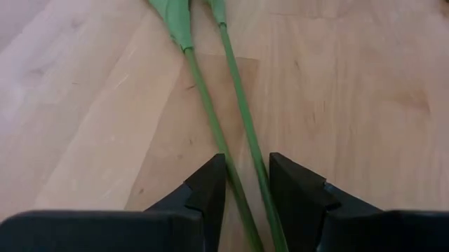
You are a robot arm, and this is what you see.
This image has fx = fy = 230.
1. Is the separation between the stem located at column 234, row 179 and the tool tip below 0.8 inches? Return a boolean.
true
